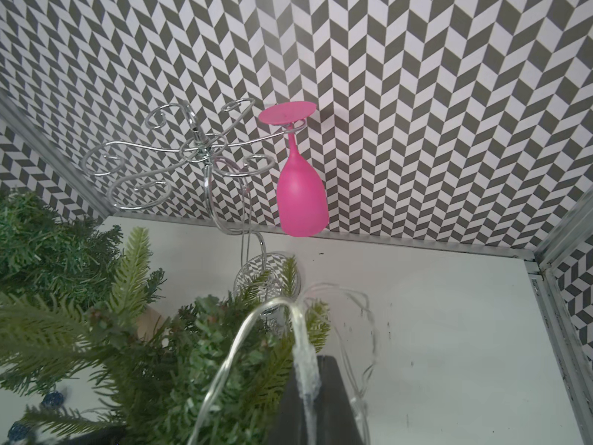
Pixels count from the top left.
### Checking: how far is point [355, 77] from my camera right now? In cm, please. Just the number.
36.2

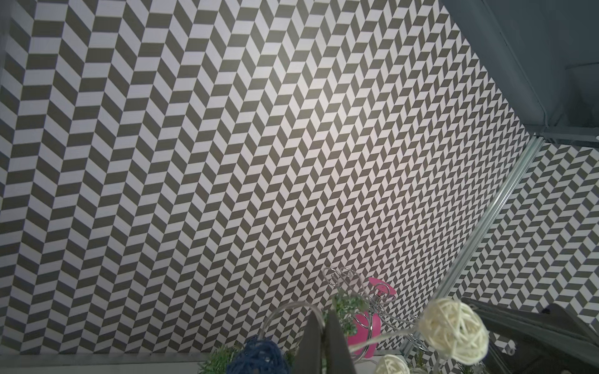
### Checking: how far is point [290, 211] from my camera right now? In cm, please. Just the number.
49.1

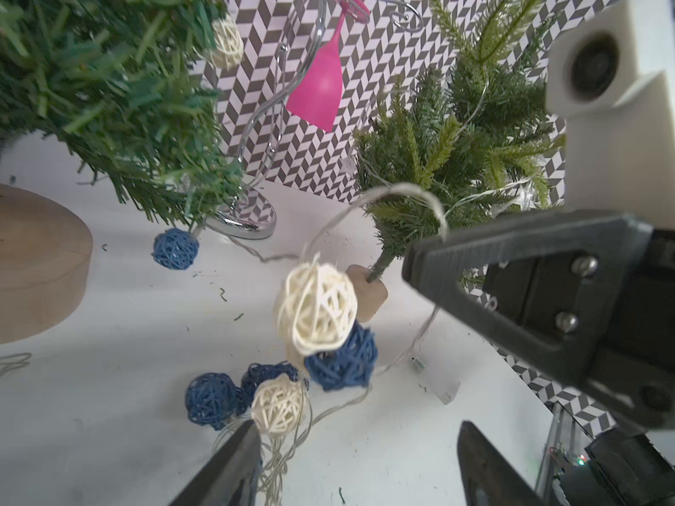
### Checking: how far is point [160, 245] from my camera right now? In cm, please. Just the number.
24.0

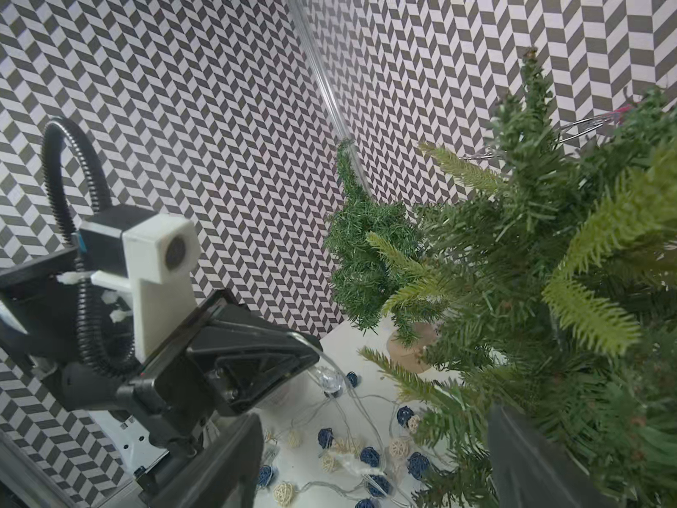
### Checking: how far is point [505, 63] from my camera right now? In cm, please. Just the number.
49.7

